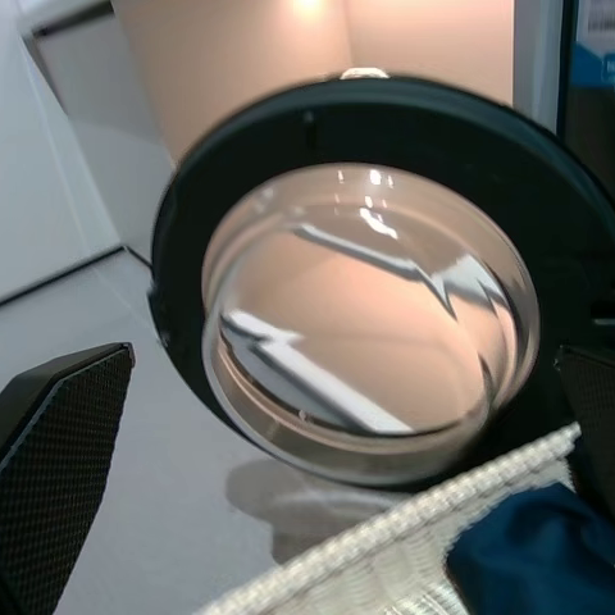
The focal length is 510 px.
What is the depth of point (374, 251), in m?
0.371
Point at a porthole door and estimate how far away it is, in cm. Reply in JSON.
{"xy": [365, 313], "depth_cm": 39.4}
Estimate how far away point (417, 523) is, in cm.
34.1
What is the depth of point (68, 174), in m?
1.616
